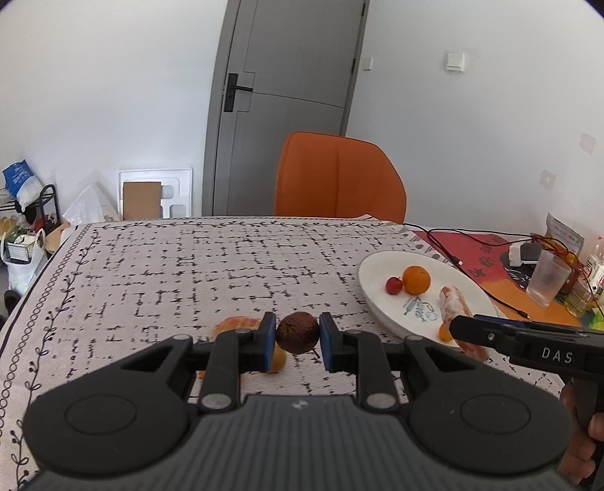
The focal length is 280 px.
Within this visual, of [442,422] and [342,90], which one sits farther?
[342,90]

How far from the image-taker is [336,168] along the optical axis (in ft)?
2.782

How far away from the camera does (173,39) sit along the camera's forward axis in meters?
1.092

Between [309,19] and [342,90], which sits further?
[342,90]

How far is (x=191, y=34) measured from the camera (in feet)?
3.648

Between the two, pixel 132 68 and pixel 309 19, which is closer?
pixel 132 68

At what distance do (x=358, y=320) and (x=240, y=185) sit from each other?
1485 mm

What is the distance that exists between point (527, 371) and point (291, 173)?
0.673 meters

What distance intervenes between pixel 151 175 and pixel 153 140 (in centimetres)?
20.0

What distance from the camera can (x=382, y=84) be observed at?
1.312 meters

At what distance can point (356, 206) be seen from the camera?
34.94 inches

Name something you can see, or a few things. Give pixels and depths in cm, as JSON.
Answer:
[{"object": "patterned tablecloth", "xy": [189, 272], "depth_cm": 34.0}, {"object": "small dark brown round fruit", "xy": [297, 332], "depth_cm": 13.0}]

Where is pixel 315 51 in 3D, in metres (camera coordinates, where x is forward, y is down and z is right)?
(1.381, -1.211, 0.090)

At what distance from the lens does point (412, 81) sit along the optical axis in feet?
3.611

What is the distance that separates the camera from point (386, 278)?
0.379 m

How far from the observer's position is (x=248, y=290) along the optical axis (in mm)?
326

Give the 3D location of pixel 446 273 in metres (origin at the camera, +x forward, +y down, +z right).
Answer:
(0.394, 0.031, 0.225)

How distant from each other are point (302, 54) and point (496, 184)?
1289 millimetres
